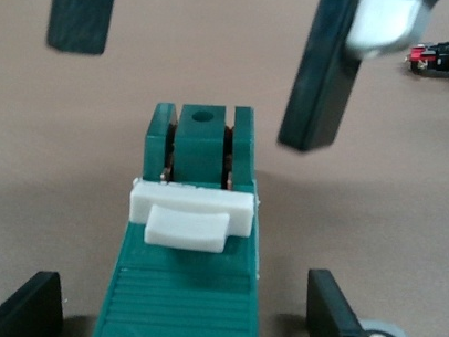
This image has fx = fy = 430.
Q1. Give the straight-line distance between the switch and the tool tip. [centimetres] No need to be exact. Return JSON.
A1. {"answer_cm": 5}

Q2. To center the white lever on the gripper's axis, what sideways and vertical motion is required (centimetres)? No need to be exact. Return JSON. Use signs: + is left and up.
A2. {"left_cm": 0, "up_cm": 4}

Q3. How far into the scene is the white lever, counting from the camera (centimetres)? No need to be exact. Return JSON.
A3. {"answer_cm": 13}

